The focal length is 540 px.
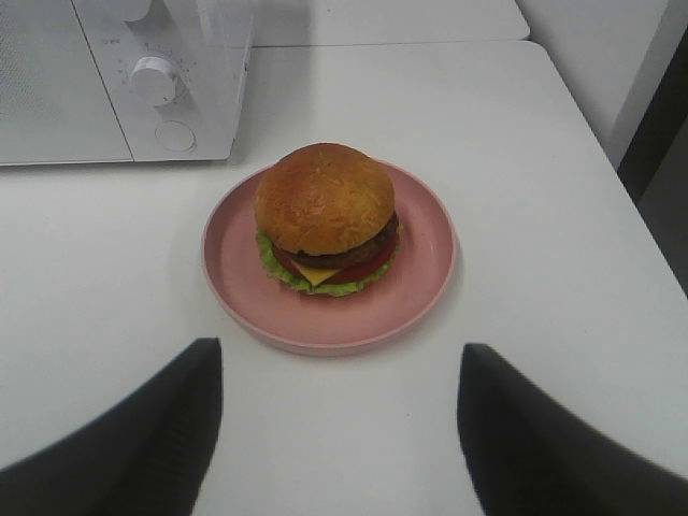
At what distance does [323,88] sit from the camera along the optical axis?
2.047 ft

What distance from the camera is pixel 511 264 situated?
1.446 feet

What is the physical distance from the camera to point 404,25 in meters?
0.714

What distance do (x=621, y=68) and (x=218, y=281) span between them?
1.467 ft

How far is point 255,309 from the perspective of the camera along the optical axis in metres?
0.412

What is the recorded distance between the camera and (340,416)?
357 mm

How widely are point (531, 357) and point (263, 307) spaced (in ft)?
0.655

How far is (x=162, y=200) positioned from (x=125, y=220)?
0.038m

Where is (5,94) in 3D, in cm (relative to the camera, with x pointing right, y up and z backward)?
(-28.6, 12.2, -45.8)

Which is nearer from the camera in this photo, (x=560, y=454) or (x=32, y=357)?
(x=560, y=454)

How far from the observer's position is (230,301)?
0.413 meters

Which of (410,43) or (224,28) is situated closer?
(224,28)

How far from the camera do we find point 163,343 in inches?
15.75

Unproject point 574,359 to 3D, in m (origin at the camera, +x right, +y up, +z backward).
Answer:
(0.163, -0.085, -0.382)

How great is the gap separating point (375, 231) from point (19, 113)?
1.096 ft

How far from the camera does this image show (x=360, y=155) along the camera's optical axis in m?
0.397

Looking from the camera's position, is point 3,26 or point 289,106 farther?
point 289,106

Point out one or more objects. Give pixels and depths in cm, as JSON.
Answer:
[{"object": "burger", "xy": [325, 215], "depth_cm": 36.6}, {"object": "white microwave", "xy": [119, 75], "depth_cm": 45.0}, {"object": "pink plate", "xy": [425, 274], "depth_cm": 43.4}]
